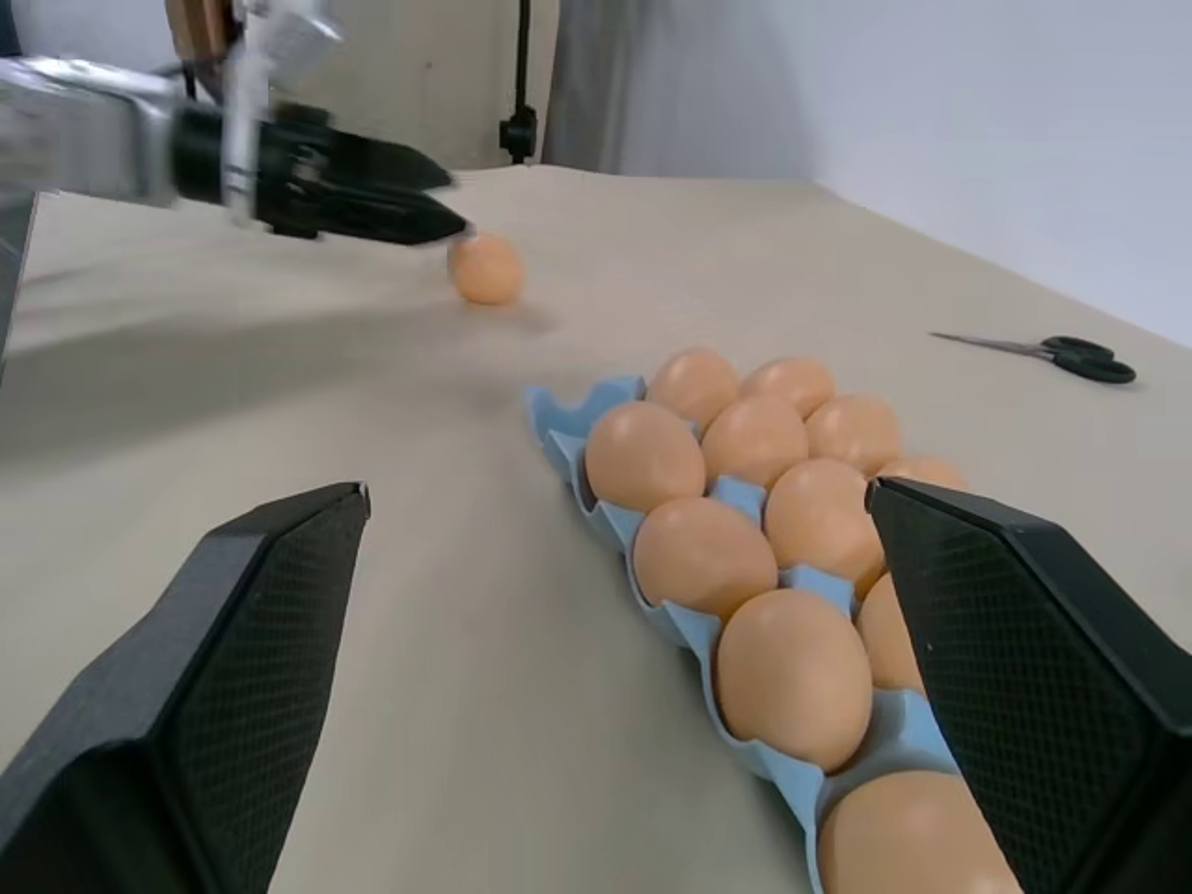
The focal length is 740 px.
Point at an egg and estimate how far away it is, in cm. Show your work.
Position in the image: (488, 267)
Endpoints: (447, 269), (522, 269)
Apparent size = 522 - 447 = 75 px
True size ≈ 4.4 cm
Depth = focal length * true size / apparent size = 740 * 4.4 / 75 = 43.4 cm
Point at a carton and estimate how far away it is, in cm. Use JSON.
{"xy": [554, 418], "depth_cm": 30.2}
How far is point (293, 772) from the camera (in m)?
0.076
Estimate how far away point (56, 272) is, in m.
0.403
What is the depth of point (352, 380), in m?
0.347
